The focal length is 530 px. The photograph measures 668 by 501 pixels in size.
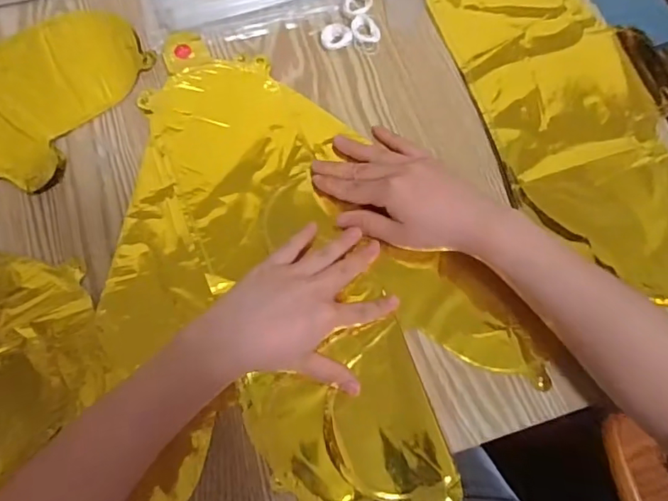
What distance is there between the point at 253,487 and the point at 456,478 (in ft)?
0.477

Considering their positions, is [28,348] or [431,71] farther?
[431,71]

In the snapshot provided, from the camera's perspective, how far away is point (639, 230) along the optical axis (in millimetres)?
462

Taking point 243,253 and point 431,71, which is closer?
point 243,253

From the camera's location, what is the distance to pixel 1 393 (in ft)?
1.232

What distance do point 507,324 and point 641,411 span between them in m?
0.104

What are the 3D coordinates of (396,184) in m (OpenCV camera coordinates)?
(0.047, -0.050, 0.407)

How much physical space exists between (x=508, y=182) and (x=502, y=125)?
0.190 feet

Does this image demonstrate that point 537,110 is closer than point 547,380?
No

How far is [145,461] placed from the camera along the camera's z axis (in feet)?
1.124

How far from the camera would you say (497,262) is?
394 mm

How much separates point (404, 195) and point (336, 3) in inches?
8.79

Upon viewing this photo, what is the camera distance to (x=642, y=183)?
46.7 centimetres

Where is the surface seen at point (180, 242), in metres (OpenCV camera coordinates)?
(-0.127, -0.007, 0.424)

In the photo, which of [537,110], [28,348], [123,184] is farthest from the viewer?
[537,110]

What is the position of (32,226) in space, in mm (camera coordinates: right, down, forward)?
(-252, -20, 420)

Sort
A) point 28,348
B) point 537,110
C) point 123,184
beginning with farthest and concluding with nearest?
point 537,110 > point 123,184 > point 28,348

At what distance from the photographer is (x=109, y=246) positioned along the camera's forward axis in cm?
42.0

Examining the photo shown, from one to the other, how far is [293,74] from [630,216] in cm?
31.5

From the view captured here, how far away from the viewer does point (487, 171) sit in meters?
0.463

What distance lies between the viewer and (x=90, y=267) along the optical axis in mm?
414

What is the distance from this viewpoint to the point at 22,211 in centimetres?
42.2

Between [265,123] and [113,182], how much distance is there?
0.460 ft
